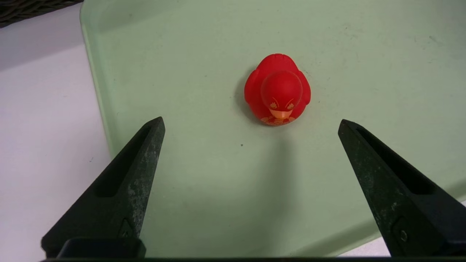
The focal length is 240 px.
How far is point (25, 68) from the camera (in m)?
0.20
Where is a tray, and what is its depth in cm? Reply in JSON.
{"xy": [364, 54], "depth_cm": 19.3}
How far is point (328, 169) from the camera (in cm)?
16.5
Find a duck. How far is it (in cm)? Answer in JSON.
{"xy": [277, 94], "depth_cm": 14.0}
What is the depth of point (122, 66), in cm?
19.7
